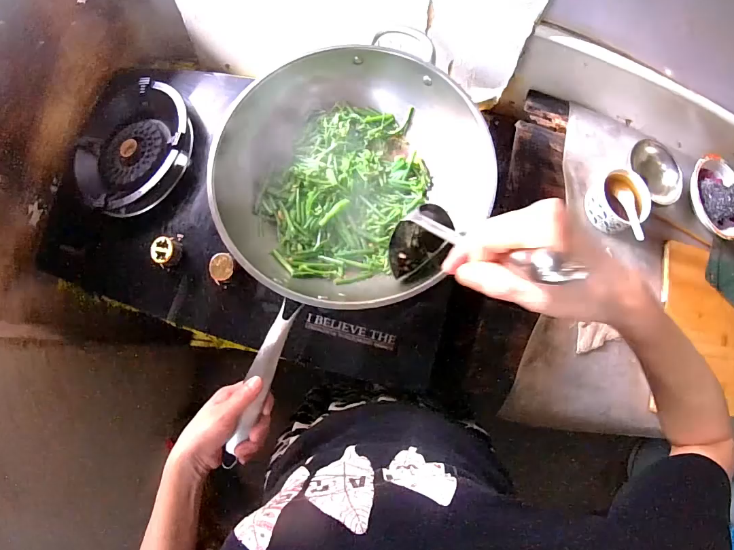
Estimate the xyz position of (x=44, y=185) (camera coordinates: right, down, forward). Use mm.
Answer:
(-627, -176, 617)

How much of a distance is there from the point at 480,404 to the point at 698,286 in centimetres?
42.6

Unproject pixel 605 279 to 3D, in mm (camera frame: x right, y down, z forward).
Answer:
(151, 2, 234)

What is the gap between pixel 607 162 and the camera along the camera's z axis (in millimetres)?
589

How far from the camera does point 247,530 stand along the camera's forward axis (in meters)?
0.22

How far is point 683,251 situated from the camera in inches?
21.63

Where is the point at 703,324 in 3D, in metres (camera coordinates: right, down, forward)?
(0.562, 0.081, 0.526)

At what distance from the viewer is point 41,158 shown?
58.6 centimetres

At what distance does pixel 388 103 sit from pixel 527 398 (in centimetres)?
47.4

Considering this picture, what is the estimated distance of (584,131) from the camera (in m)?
0.60

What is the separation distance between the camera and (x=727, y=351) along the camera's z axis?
0.51m

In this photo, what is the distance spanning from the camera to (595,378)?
541 mm

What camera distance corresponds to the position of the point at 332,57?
0.51 meters

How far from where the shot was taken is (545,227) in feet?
0.77

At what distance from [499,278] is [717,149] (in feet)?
2.24

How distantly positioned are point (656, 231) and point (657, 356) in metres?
0.46
